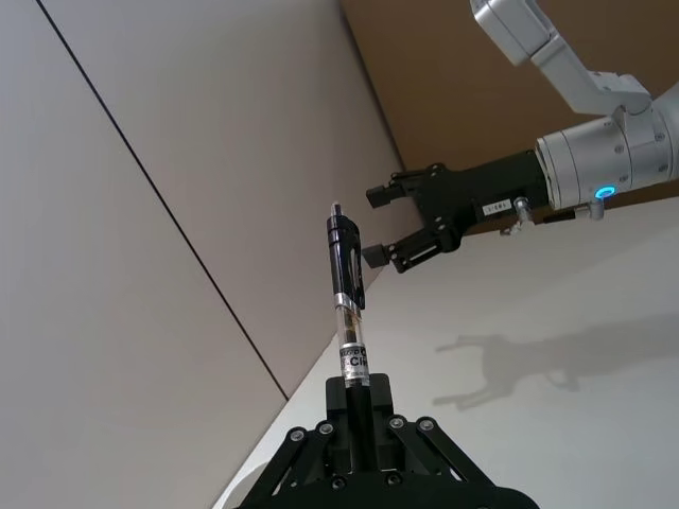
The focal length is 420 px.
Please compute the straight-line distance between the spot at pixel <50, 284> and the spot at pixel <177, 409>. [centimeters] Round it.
20
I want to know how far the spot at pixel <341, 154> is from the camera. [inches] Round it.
33
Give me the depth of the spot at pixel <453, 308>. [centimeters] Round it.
61
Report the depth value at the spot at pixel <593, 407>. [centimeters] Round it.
38
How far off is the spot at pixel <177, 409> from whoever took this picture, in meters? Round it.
0.50
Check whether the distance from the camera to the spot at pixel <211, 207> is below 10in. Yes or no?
No.
